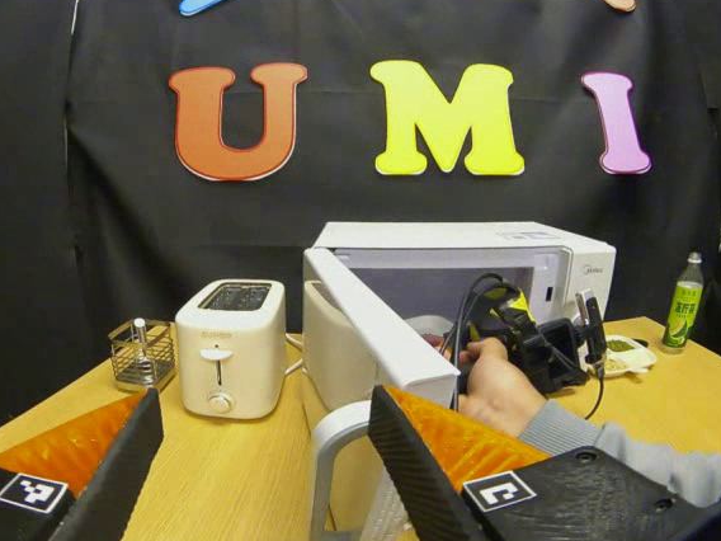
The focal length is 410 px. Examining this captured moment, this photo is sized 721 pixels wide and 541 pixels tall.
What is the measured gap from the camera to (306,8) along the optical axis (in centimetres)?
74.2

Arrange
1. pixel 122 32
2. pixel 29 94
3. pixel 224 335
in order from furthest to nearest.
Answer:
pixel 122 32, pixel 29 94, pixel 224 335

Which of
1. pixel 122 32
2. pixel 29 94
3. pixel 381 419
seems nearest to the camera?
pixel 381 419

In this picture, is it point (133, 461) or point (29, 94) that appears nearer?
point (133, 461)

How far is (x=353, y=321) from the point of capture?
285 mm

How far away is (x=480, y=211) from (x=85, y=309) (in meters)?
0.969

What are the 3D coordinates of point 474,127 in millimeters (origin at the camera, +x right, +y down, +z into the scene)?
(263, -342, 821)

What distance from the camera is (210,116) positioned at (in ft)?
2.550

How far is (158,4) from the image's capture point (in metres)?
0.694

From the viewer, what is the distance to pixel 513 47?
789mm

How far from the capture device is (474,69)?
796 mm

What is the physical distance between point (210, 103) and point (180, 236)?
0.347m

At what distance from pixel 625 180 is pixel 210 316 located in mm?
984

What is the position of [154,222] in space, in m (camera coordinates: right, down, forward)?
(-0.458, -0.115, 0.816)

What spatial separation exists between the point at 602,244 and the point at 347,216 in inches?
20.51

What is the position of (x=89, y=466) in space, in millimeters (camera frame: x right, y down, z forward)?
(-68, 64, 80)

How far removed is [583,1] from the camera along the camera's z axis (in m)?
0.750

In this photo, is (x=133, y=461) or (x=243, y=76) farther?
(x=243, y=76)

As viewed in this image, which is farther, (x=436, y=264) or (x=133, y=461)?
(x=436, y=264)

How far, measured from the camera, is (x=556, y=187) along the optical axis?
2.776 ft

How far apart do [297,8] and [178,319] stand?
0.811 meters

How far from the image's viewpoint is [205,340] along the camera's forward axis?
1.395 ft

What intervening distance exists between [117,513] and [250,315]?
0.377 metres
